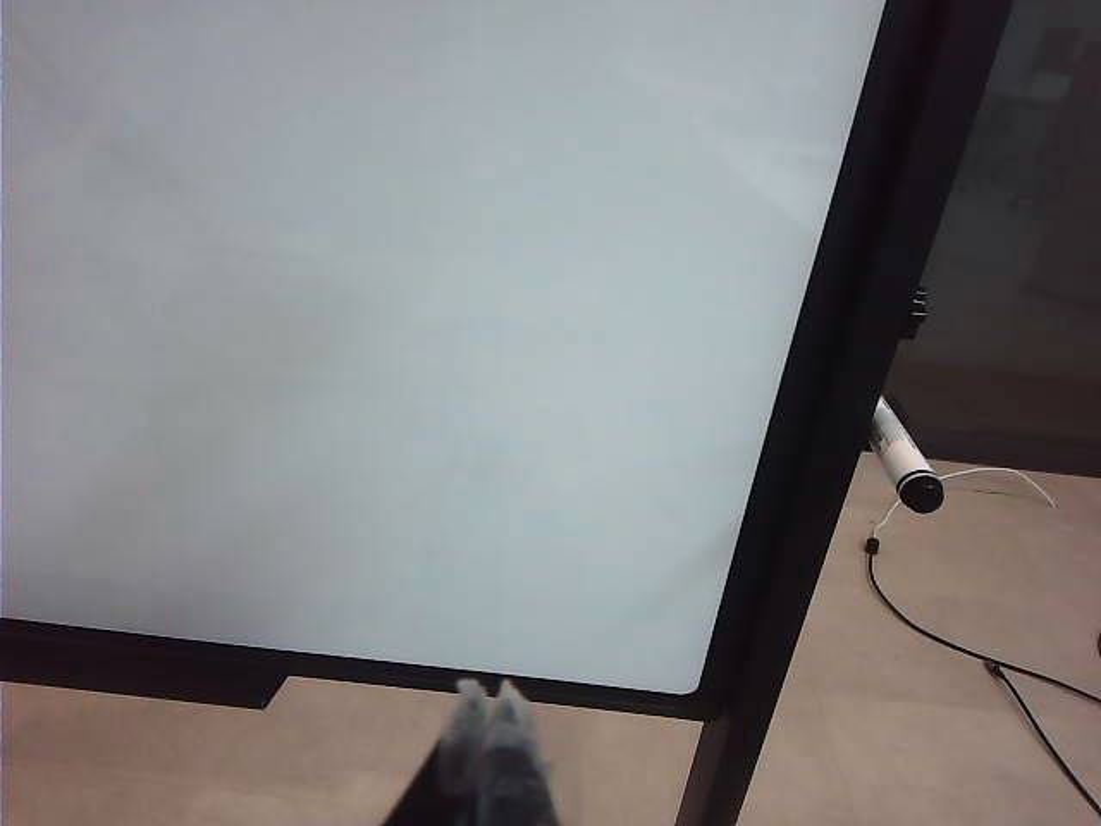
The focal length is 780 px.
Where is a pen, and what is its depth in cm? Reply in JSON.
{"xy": [900, 460], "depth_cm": 30.8}
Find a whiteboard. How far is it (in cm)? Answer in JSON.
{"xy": [398, 310], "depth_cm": 32.9}
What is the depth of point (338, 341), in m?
0.337
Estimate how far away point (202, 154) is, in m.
0.304
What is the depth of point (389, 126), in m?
0.295
